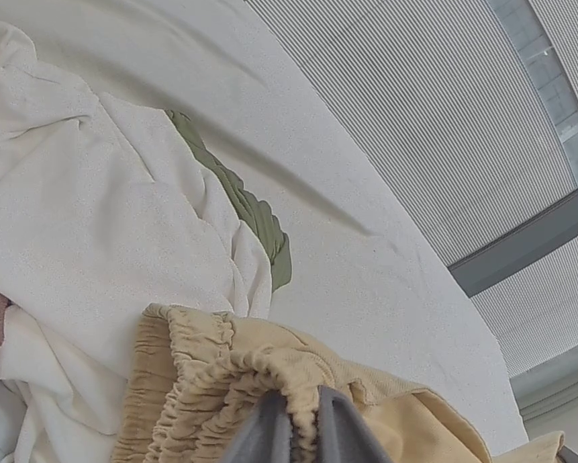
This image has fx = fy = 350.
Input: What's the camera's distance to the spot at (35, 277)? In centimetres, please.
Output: 10.9 cm
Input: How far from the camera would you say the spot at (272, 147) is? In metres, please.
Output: 0.434 m
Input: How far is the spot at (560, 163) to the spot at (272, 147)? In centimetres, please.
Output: 130.1 cm
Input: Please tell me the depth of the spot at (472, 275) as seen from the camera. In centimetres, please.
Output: 133.4 cm
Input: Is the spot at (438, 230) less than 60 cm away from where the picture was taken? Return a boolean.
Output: False
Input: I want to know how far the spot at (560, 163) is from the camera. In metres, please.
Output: 1.130 m
